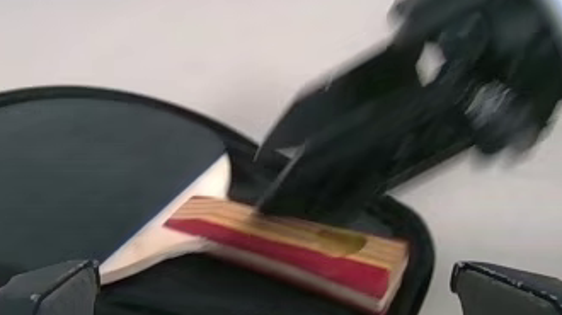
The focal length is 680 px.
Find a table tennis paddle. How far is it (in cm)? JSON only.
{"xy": [353, 266], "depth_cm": 24.3}
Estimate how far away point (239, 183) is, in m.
0.323
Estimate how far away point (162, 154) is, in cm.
34.0
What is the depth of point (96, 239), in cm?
28.3
